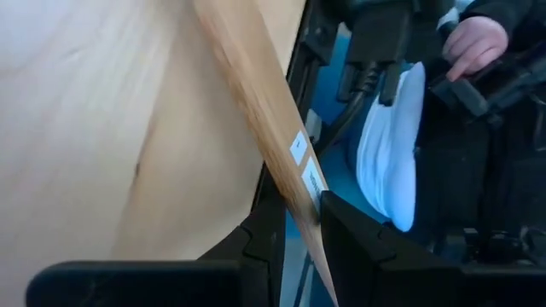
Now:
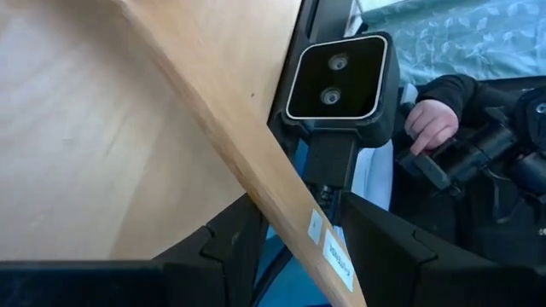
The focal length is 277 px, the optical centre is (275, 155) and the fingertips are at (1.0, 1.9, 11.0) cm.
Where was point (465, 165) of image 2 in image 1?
[508, 90]
